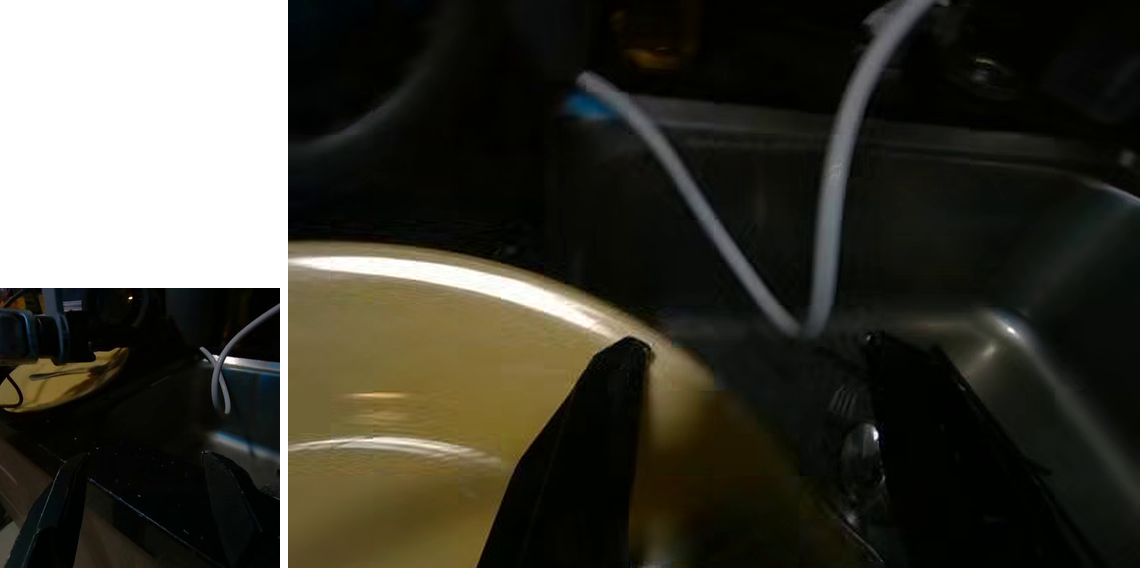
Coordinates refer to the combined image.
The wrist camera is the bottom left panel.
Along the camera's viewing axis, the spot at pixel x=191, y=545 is 141 mm out.
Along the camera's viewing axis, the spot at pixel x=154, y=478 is 191 mm out.
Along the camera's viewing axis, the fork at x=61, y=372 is 355 mm out.
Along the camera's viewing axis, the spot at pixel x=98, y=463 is 212 mm out.
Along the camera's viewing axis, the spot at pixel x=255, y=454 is 527 mm out.
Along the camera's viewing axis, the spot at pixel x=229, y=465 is 93 mm out.
